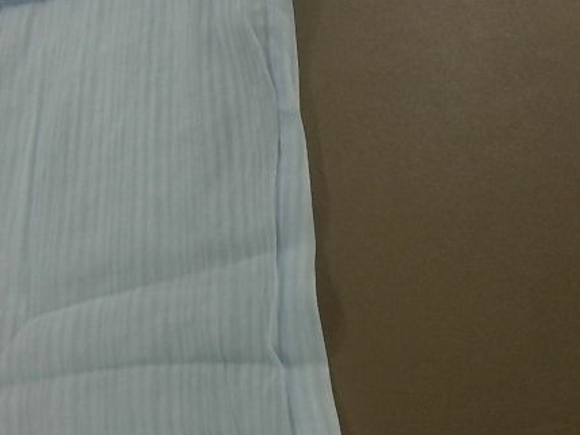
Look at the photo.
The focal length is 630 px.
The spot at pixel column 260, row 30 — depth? 294 millimeters.
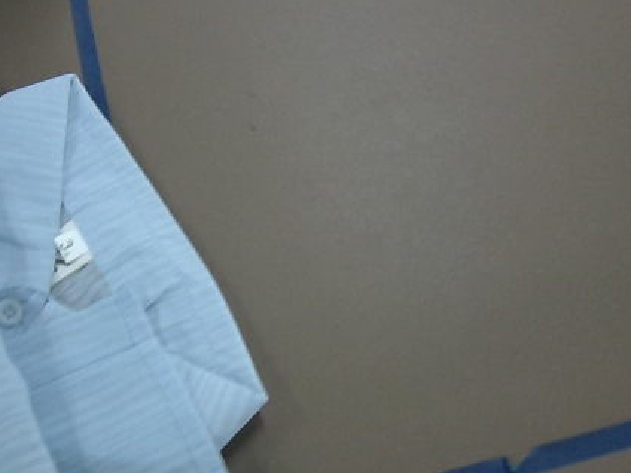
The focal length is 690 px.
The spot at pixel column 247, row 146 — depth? 342 millimeters.
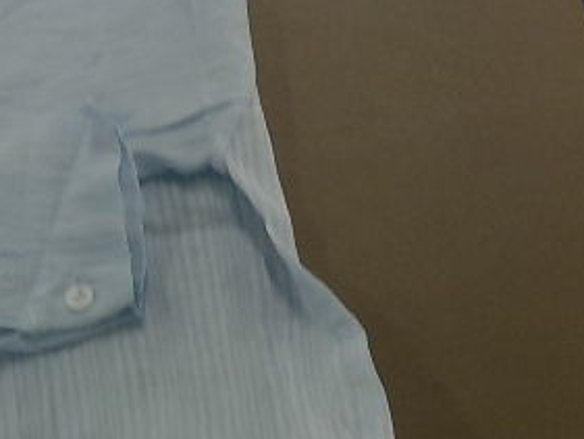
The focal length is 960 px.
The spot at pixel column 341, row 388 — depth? 396 millimeters.
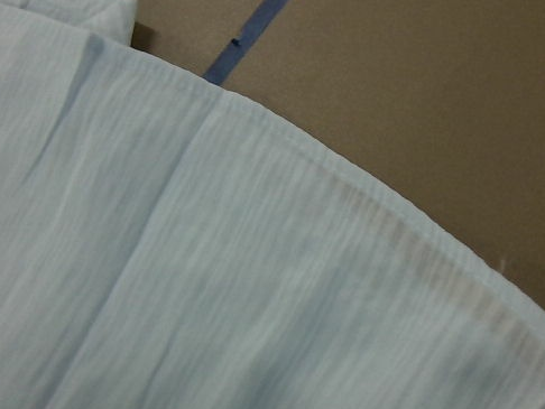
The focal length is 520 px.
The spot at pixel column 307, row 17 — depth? 215 millimeters.
